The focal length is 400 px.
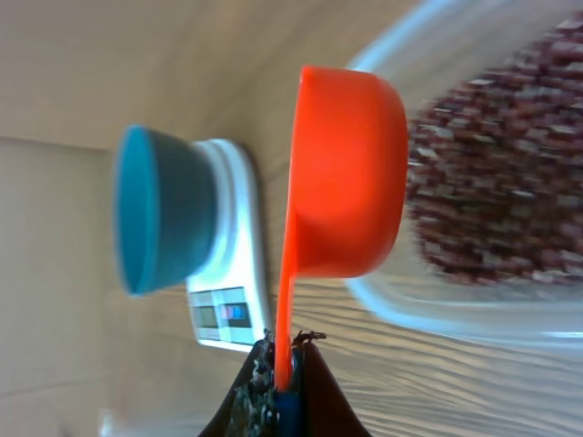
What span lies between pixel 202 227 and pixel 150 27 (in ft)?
1.27

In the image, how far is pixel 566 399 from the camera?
0.17m

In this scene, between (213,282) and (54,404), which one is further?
(54,404)

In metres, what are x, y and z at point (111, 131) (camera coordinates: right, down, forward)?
(-0.432, -0.208, 0.945)

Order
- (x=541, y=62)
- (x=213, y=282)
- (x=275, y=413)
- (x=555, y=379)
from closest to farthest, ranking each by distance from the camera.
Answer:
(x=275, y=413) < (x=541, y=62) < (x=555, y=379) < (x=213, y=282)

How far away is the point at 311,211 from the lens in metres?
0.10

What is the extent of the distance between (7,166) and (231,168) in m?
0.83

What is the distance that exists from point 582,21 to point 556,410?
15.7cm

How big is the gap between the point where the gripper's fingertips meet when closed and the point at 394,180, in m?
0.05

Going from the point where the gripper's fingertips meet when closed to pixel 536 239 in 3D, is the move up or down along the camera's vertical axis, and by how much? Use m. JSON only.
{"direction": "up", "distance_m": 0.026}

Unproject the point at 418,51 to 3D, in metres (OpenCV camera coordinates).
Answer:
(0.050, -0.065, 0.153)

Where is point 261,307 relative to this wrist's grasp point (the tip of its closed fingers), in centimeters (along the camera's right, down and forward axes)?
(-2.7, 4.6, 26.0)

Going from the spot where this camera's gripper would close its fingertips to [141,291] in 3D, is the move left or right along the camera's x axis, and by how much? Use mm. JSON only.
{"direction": "left", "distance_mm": 135}

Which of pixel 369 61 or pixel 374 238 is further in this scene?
pixel 369 61

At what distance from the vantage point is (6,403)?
942 mm

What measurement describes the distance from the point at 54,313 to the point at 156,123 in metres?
0.62

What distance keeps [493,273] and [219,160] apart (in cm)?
27.3

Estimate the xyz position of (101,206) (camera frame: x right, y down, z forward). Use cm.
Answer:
(-51.0, -3.1, 106.2)

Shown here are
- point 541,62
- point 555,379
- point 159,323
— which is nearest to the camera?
point 541,62

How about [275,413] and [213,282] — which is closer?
[275,413]

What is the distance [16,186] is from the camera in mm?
944

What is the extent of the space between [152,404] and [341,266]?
2.278 ft

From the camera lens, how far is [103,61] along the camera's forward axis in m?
0.66

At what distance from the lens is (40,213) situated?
0.98 metres

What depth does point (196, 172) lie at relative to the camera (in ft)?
1.16

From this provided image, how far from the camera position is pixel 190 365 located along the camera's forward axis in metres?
0.53

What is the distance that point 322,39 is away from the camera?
0.31 meters
